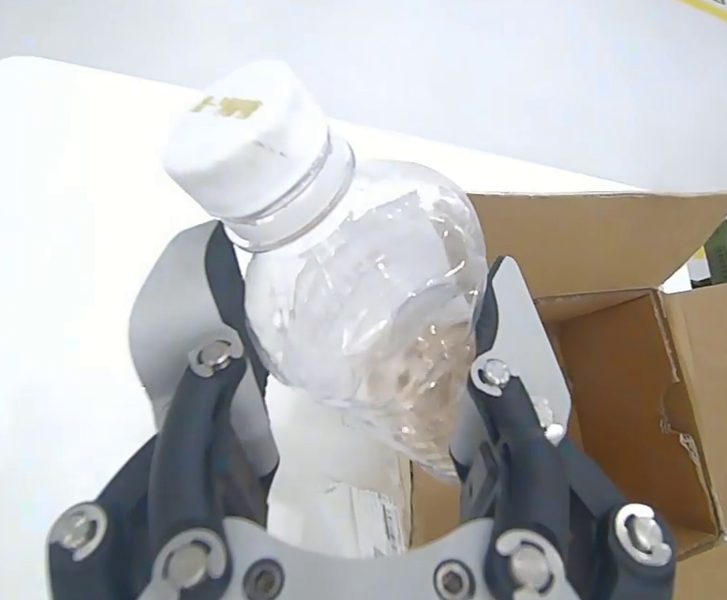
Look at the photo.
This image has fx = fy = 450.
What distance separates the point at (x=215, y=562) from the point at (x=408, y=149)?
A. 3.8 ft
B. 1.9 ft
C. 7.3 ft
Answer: B
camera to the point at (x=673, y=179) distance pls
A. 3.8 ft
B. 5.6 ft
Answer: B
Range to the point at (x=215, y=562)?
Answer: 0.2 ft
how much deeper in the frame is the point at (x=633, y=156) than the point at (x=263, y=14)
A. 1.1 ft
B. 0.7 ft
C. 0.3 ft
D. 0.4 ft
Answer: A
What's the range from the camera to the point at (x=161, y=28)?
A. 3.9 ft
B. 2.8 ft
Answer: A
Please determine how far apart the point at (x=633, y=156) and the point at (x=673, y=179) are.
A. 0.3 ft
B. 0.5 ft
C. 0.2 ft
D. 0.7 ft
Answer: D
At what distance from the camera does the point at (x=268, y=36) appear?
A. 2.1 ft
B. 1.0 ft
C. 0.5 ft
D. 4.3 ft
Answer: D
